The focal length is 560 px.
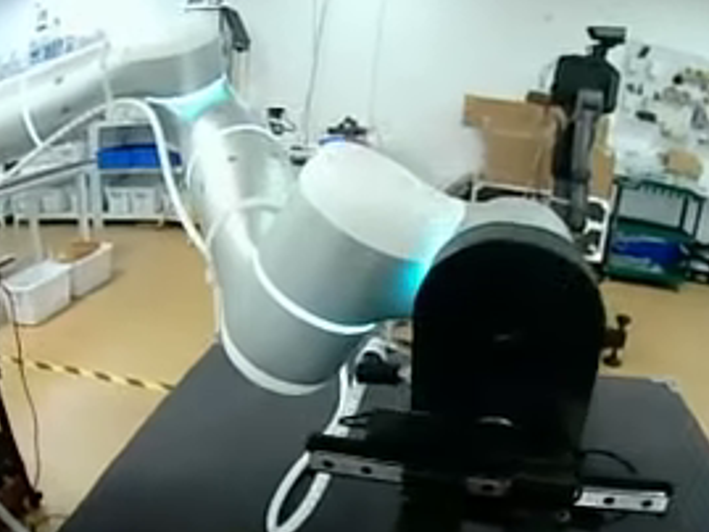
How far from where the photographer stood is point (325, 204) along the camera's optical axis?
1.083 ft

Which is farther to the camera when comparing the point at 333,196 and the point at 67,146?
the point at 67,146

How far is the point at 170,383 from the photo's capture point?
2.182 meters

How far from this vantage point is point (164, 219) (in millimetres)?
4651

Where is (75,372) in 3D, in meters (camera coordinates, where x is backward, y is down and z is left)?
(-2.245, 0.414, 1.272)

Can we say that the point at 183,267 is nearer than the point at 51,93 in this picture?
No

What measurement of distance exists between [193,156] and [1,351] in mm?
2586

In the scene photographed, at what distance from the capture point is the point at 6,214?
4.998 metres

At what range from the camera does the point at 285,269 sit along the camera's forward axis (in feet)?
1.158

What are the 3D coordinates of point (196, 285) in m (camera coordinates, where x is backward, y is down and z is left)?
(-3.257, 0.094, 0.952)

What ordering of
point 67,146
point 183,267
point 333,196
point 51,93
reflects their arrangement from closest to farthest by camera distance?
point 333,196 < point 51,93 < point 183,267 < point 67,146

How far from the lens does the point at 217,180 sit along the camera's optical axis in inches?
18.04

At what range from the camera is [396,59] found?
4.085 meters

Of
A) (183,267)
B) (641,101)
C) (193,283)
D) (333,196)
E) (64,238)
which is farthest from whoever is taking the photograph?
(64,238)

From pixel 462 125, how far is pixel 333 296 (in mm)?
4018

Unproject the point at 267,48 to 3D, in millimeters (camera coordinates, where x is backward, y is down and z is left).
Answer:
(-4229, -1750, 757)

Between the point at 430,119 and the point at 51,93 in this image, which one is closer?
the point at 51,93

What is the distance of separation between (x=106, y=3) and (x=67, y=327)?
3.322 metres

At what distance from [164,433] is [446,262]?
50.4cm

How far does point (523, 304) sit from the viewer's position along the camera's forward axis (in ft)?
0.596

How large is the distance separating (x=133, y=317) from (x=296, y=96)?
2269mm

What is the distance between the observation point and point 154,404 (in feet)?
6.673

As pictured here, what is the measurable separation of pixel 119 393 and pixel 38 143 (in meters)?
1.755
